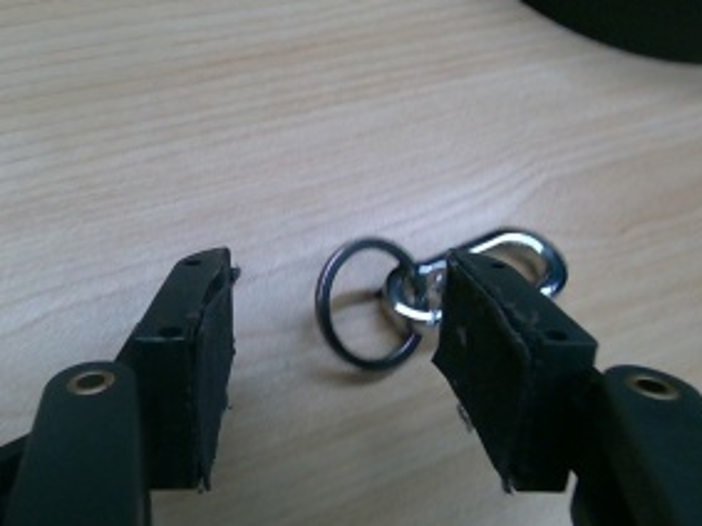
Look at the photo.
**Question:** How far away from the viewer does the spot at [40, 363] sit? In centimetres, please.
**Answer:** 10.5 centimetres

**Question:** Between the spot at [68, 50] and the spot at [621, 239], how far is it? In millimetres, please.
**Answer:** 167 millimetres

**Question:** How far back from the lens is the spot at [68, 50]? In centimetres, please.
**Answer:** 14.7 centimetres

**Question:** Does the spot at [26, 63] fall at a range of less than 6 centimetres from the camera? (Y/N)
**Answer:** N

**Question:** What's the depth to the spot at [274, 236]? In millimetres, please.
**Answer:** 134 millimetres

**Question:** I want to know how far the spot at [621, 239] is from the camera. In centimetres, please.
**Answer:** 16.1 centimetres

